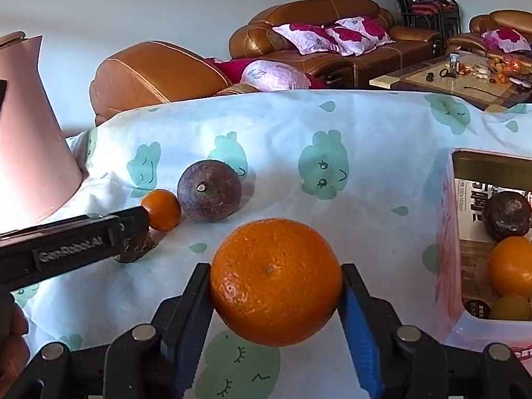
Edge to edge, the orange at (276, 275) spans 4.2 centimetres.
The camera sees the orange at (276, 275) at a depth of 9.5 centimetres.
